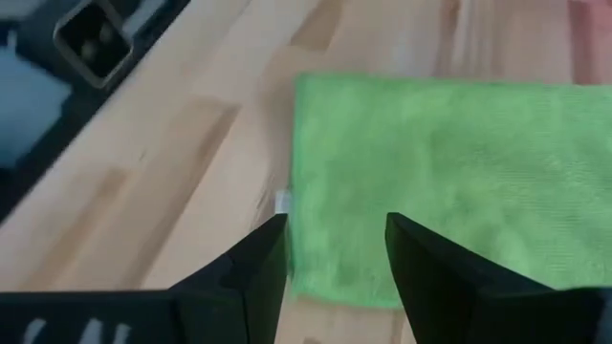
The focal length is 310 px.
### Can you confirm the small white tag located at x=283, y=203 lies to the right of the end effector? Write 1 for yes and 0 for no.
0

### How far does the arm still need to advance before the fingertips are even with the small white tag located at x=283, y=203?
66 mm

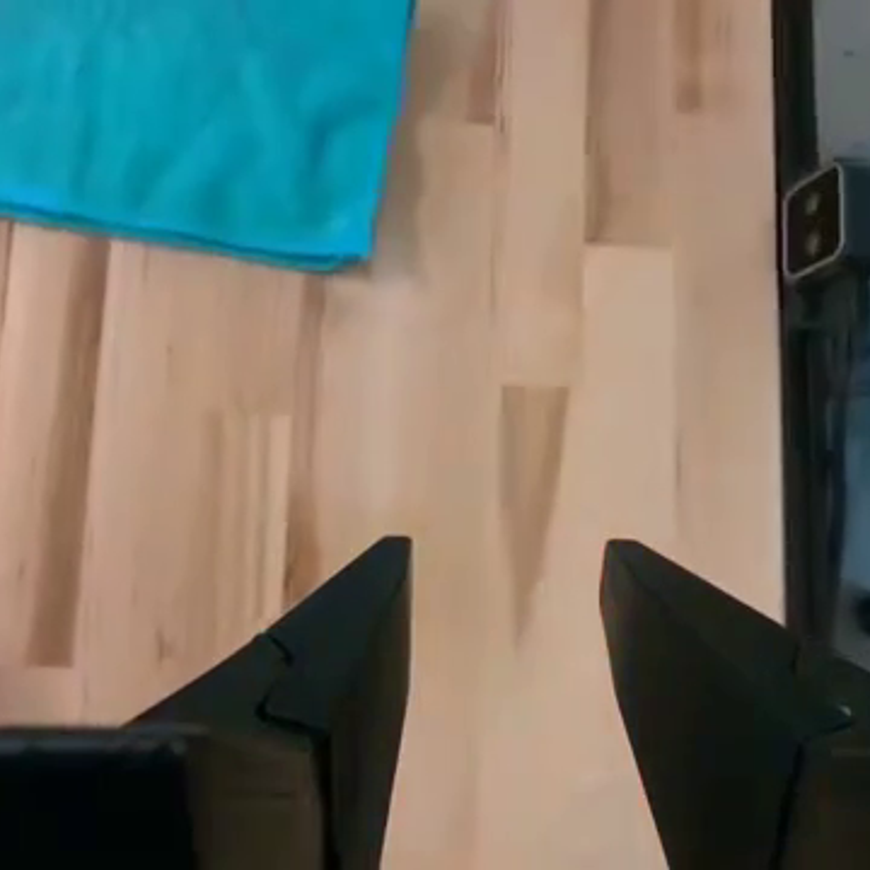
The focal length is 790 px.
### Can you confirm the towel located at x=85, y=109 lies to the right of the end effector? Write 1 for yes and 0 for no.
0

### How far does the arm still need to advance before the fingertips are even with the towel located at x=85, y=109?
296 mm

